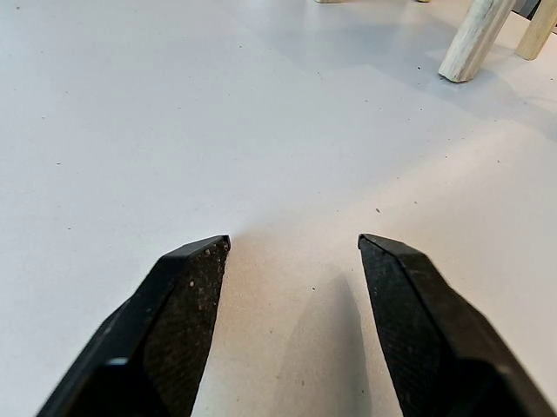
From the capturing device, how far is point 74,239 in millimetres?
106

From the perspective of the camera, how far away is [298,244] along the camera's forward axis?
0.385ft

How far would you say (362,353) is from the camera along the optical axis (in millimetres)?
97

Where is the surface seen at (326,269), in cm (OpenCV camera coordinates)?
(1.7, 1.9, 11.3)

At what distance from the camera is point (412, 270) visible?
0.218 ft

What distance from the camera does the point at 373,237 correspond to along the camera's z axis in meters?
0.087

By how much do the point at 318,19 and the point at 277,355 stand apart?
1.026 ft

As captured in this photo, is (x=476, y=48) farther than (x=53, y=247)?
Yes

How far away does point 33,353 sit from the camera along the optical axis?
0.084 meters

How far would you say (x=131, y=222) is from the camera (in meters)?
0.113

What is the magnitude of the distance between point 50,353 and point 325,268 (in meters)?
0.100

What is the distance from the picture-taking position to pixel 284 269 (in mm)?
110

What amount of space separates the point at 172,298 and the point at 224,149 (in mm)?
101

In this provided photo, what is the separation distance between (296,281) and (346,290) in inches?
0.84

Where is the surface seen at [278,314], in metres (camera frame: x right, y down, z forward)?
(-0.003, 0.034, 0.099)

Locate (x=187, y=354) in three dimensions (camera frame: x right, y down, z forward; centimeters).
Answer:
(-2.5, 3.3, 6.6)

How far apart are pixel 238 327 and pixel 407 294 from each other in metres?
0.059

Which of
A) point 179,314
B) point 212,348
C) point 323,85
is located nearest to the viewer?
point 179,314

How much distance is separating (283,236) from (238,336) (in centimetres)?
4.5

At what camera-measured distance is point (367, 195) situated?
5.57 inches

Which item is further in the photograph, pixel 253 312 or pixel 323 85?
pixel 323 85

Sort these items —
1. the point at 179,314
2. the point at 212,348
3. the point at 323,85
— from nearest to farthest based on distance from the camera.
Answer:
the point at 179,314 → the point at 212,348 → the point at 323,85
